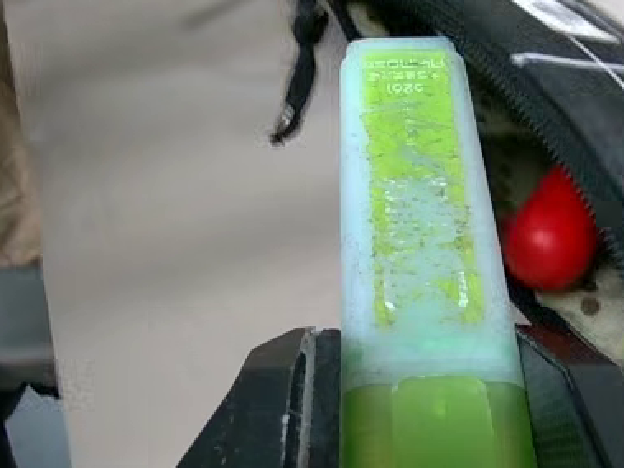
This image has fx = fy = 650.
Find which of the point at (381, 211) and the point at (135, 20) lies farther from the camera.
the point at (135, 20)
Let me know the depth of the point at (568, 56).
14.5cm
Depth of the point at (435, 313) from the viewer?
8.6cm
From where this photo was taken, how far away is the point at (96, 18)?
32.4cm
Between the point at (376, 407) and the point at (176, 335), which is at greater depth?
the point at (176, 335)
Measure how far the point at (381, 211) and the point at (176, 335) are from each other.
12.6cm
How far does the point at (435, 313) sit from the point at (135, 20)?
27.2cm
